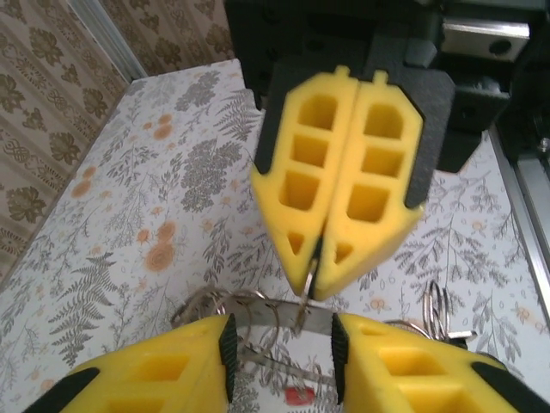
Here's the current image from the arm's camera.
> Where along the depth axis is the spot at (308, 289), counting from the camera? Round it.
Roughly 9 centimetres.
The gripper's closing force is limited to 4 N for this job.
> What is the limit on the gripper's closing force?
4 N
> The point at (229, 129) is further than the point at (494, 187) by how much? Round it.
Roughly 21 centimetres.
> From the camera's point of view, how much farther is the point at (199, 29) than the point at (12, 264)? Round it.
Roughly 18 centimetres.
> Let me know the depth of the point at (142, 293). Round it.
Roughly 44 centimetres.
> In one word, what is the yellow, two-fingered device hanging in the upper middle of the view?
Gripper
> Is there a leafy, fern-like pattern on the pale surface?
Yes, there is.
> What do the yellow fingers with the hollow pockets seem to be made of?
They seem to be made of yellow plastic or a rubbery material.
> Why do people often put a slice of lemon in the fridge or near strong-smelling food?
Lemon's fresh scent helps mask unpleasant smells.
